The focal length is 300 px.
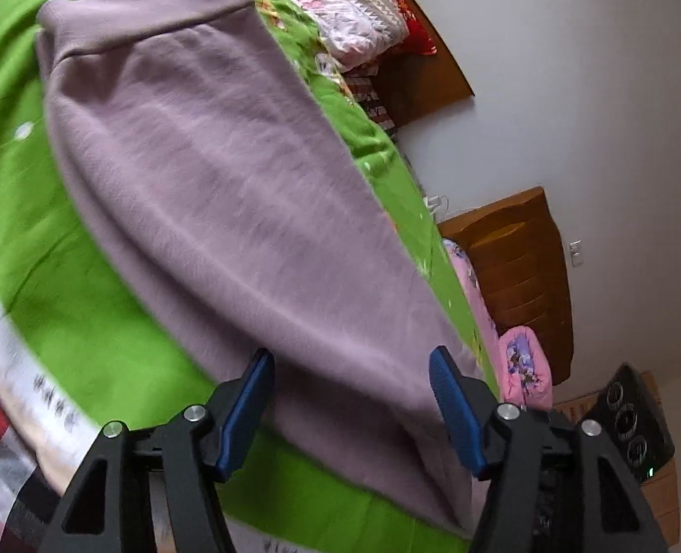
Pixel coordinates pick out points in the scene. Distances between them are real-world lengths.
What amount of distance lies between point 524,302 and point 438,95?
132.1 centimetres

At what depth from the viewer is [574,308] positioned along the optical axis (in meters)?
1.739

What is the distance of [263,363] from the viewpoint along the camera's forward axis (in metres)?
0.107

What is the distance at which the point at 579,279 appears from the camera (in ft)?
5.274

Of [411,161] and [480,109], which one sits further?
[411,161]

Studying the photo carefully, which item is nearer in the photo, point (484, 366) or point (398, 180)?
point (398, 180)

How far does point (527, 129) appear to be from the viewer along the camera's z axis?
124.2 cm

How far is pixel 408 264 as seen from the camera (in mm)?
258

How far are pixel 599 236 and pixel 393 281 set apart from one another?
199.8 centimetres

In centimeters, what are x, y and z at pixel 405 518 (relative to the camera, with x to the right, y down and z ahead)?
(4.8, 18.6, 17.6)

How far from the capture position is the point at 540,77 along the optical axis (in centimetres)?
105.6

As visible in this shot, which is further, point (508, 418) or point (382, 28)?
point (382, 28)

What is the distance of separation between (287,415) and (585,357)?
2.889 meters

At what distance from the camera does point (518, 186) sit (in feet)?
4.702

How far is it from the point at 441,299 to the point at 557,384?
2.635 metres

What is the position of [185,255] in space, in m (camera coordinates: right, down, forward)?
(-0.058, -0.008, 0.103)

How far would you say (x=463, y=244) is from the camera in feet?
5.129
